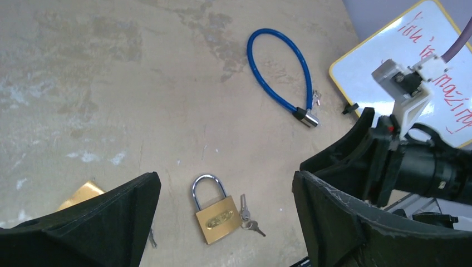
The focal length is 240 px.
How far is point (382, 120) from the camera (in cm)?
25.3
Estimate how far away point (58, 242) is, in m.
0.066
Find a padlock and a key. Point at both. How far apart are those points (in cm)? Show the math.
Padlock: at (219, 218), depth ≈ 37.1 cm
Key: at (245, 214), depth ≈ 41.1 cm
Offset across the image ≈ 4.2 cm
Depth offset = 41.1 - 37.1 = 4.0 cm
Distance = √(offset across the image² + depth offset²) = √(4.2² + 4.0²) = 5.8 cm
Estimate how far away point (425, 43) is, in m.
0.561
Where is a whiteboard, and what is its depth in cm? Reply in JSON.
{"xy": [420, 34], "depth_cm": 56.0}
